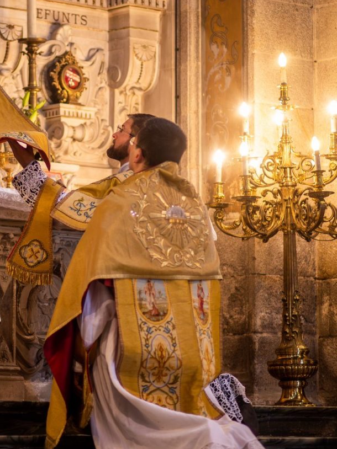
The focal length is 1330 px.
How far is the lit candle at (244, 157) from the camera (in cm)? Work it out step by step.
Edges: (244, 139), (244, 176)
Real size ≈ 22.6 cm
Apparent size = 176 - 139 = 37 px
Depth = focal length * real size / apparent size = 1330 * 22.6 / 37 = 812.4 cm
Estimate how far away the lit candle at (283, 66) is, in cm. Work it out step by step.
Edges: (281, 52), (281, 84)
Real size ≈ 19.7 cm
Apparent size = 84 - 52 = 32 px
Depth = focal length * real size / apparent size = 1330 * 19.7 / 32 = 818.8 cm
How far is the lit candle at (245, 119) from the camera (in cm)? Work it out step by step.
Edges: (244, 102), (244, 135)
Real size ≈ 19.9 cm
Apparent size = 135 - 102 = 33 px
Depth = focal length * real size / apparent size = 1330 * 19.9 / 33 = 802.0 cm
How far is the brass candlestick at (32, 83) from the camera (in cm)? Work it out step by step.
Edges: (28, 36), (36, 111)
Real size ≈ 39.9 cm
Apparent size = sqrt((36 - 28)^2 + (111 - 36)^2) = 75 px
Depth = focal length * real size / apparent size = 1330 * 39.9 / 75 = 707.6 cm
